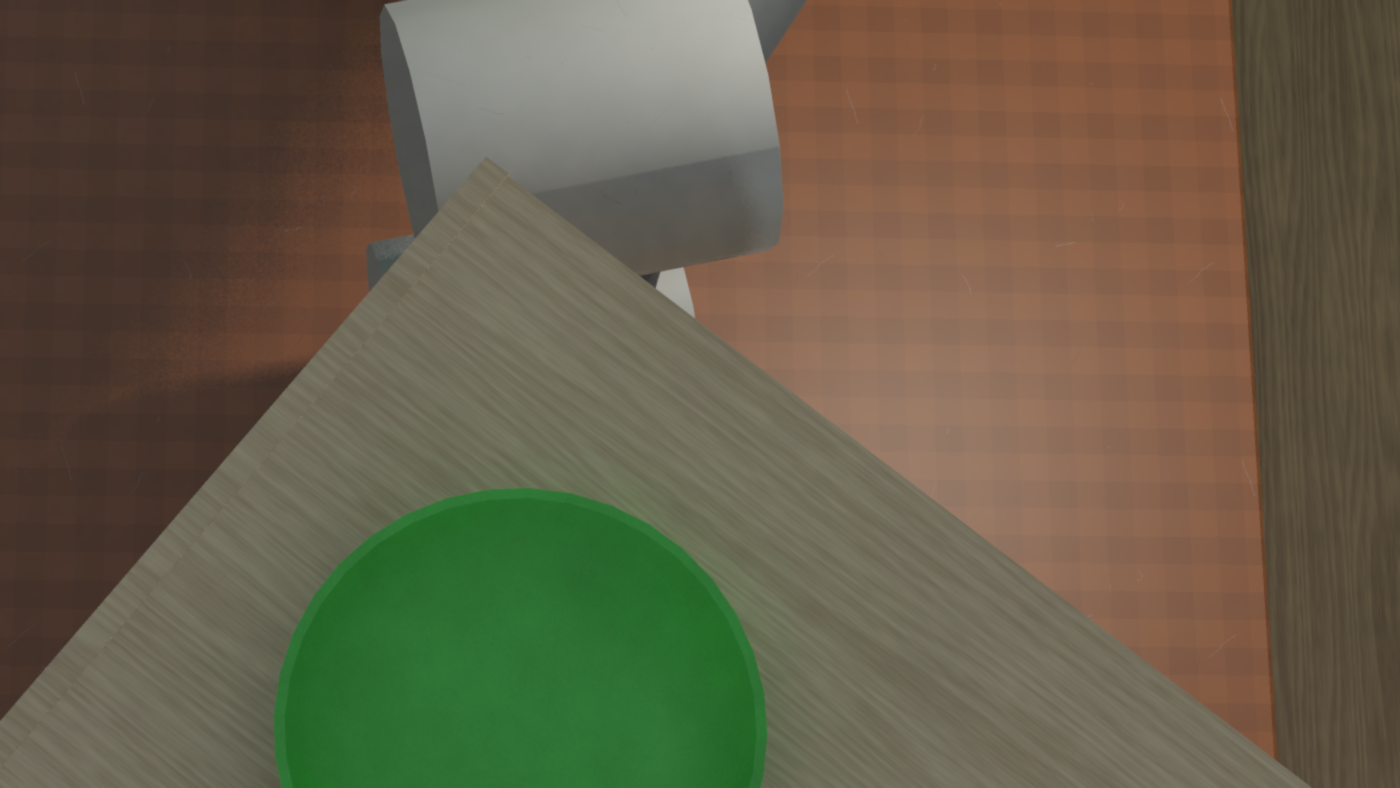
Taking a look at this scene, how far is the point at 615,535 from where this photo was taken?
107.6cm

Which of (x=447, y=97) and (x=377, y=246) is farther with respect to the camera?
(x=377, y=246)

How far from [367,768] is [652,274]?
1.133 feet

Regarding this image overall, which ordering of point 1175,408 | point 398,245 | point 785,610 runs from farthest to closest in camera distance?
point 1175,408
point 398,245
point 785,610

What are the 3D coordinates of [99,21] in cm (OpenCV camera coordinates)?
(-26.2, -16.3, 167.7)

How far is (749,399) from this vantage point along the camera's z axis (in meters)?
1.114

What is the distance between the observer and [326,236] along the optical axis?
1.658 metres

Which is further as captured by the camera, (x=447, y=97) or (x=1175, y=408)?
(x=1175, y=408)

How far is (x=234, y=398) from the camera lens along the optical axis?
1632mm

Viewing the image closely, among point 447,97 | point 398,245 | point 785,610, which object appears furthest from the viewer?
point 398,245

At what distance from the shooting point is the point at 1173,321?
1.685m

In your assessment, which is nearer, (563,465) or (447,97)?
(563,465)

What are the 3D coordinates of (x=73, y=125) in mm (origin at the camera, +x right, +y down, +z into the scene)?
(-271, -116, 1662)

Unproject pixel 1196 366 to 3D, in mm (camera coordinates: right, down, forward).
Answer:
(217, -12, 1680)

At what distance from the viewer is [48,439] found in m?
1.619

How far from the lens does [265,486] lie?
109.2 centimetres

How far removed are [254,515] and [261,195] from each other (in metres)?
0.588

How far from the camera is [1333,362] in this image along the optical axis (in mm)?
2627

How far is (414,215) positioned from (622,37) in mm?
112

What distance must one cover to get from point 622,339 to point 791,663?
107 millimetres

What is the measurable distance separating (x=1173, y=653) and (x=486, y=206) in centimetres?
60.4

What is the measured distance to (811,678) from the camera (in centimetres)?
109.1

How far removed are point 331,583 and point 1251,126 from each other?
1.702 metres
